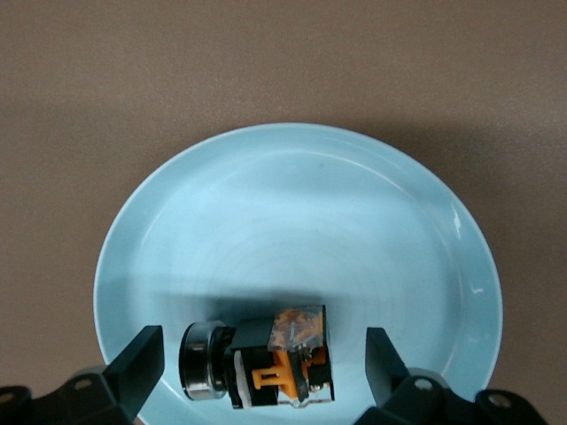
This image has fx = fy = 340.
Looking at the image, the blue plate at x=292, y=213 is positioned relative to the orange switch at x=279, y=359 in this vertical direction: up.
The sideways direction that takes the gripper away from the blue plate at x=292, y=213 is left.
